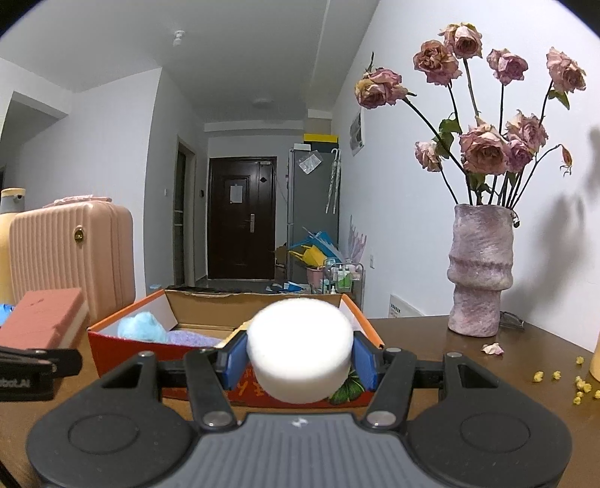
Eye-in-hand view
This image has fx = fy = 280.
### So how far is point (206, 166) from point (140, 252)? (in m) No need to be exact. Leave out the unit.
2.6

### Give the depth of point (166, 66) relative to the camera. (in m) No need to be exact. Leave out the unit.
2.2

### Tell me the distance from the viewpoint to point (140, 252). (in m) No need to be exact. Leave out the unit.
2.5

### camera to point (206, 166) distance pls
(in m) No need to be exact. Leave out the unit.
4.4

